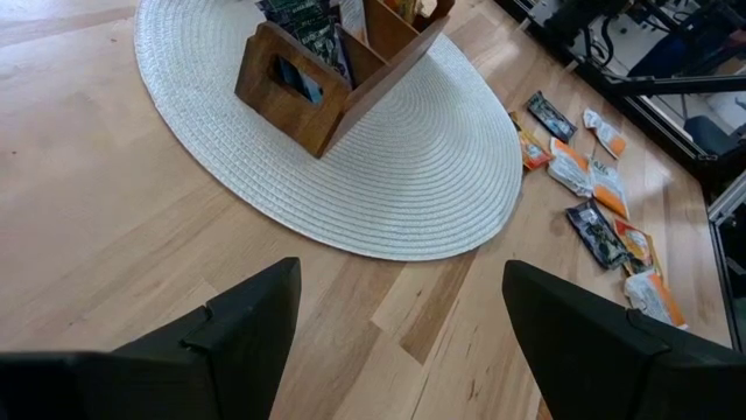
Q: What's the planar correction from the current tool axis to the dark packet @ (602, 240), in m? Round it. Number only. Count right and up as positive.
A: +0.23, -0.11
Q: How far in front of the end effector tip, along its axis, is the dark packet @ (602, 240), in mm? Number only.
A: 271
